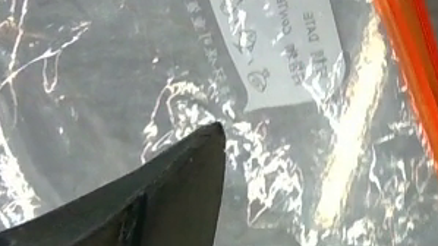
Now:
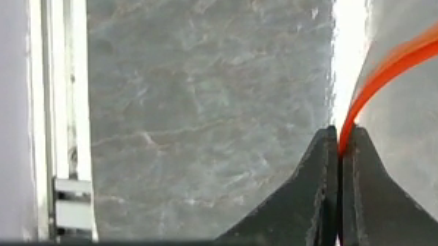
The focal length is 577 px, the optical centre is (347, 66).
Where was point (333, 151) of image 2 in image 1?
on the gripper
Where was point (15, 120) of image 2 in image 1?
out of view
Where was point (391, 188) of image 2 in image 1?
on the gripper
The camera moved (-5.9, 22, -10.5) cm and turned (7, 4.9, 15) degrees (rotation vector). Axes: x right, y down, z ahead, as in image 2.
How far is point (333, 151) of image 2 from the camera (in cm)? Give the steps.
Match in image 1: it moves with the camera, so can't triangulate
Estimated depth ~ 12.5 cm
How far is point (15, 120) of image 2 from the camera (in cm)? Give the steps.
Match in image 1: out of view, so can't triangulate
Estimated depth ~ 45.1 cm
